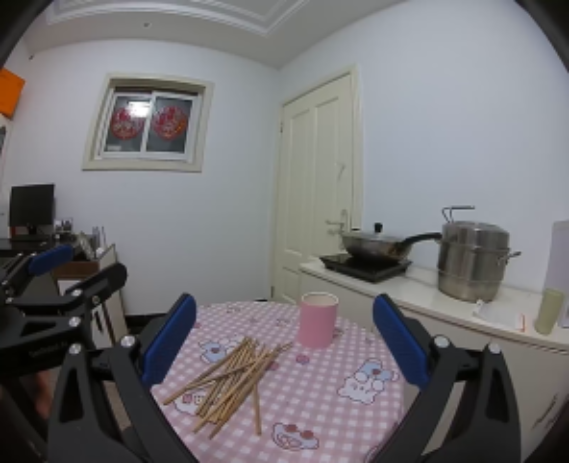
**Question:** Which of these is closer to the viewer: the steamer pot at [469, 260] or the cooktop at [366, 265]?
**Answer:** The steamer pot

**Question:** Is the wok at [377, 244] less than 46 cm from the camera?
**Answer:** No

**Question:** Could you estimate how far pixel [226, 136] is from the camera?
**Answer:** Around 173 cm

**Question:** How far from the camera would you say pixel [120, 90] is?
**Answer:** Around 119 cm

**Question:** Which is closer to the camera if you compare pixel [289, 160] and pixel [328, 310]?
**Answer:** Pixel [328, 310]

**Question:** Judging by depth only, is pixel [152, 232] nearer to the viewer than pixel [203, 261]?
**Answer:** Yes

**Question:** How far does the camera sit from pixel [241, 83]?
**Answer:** Around 172 cm

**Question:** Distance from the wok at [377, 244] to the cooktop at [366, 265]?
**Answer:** Around 9 cm

